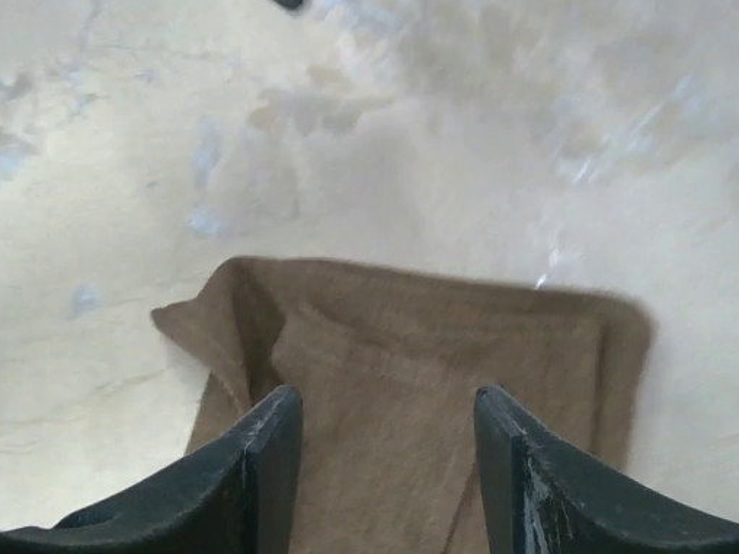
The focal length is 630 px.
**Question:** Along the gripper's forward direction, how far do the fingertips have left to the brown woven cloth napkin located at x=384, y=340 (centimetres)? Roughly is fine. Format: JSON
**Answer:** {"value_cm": 8}

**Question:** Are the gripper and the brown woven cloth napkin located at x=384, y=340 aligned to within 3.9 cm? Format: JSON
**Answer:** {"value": false}

